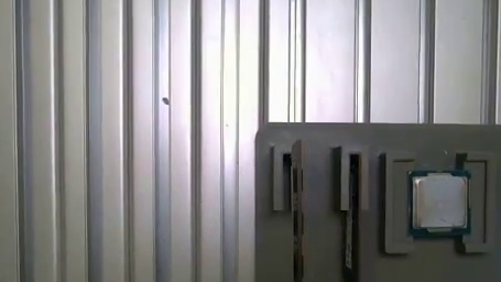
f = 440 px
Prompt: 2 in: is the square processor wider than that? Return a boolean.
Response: False

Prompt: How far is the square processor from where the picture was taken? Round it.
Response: Roughly 10 in

